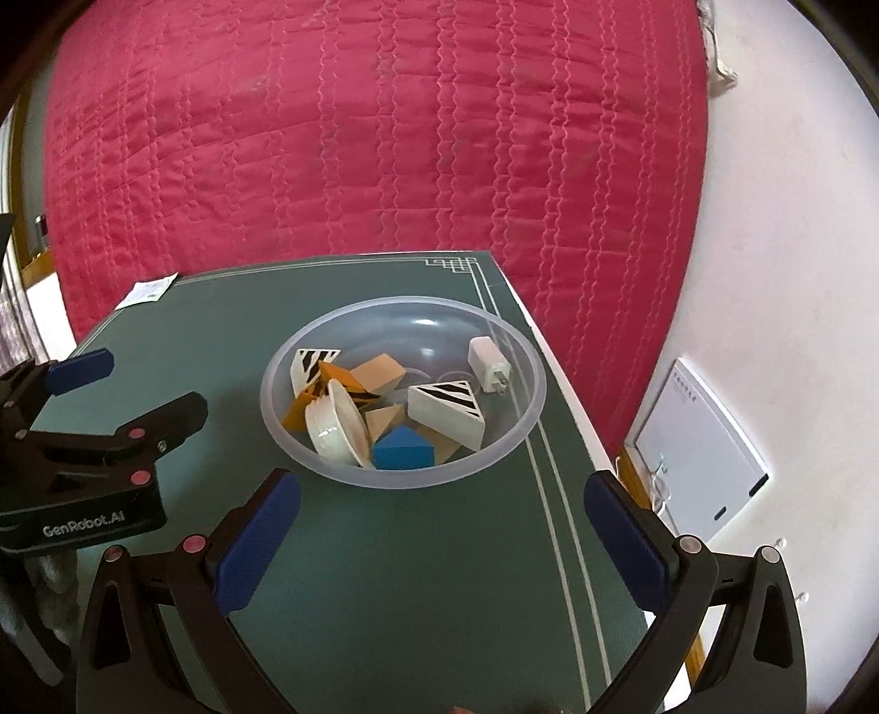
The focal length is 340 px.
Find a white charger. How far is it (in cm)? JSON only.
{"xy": [488, 357], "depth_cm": 27.7}
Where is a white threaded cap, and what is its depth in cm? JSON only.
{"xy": [335, 426], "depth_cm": 18.8}
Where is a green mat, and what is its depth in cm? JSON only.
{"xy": [418, 550], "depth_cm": 18.1}
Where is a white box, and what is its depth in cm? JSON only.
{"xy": [698, 445], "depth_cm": 62.2}
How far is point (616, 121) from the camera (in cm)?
43.7
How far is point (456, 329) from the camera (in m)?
0.340
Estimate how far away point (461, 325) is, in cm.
33.9
